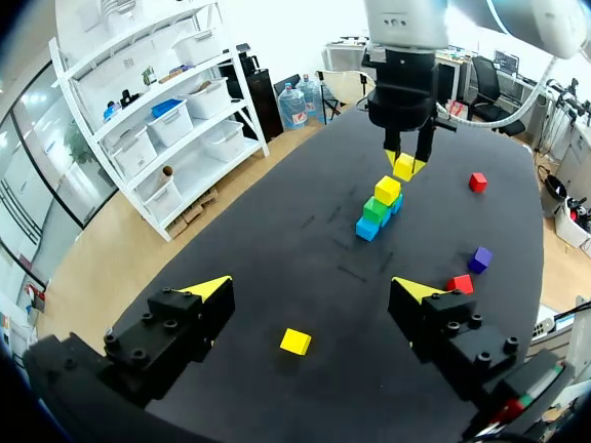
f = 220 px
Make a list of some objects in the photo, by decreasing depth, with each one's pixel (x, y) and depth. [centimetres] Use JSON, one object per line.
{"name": "white metal shelf", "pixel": [197, 176], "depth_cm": 155.5}
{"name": "white storage bin", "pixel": [224, 143], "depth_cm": 151.1}
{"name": "white metal shelf", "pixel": [200, 127], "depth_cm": 128.1}
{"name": "white storage bin", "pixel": [164, 201], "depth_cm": 127.9}
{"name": "white storage bin", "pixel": [208, 102], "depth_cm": 126.0}
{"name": "white storage bin", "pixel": [175, 123], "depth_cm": 112.5}
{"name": "white storage bin", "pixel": [199, 47], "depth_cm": 97.2}
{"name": "white storage bin", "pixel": [134, 151], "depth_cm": 96.5}
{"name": "red cube", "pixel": [477, 183], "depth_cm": 36.6}
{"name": "blue cube", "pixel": [366, 230], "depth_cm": 34.6}
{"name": "green cube", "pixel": [375, 211], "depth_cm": 32.9}
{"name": "purple cube", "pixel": [481, 259], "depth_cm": 25.7}
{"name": "red cube", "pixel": [464, 283], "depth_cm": 24.3}

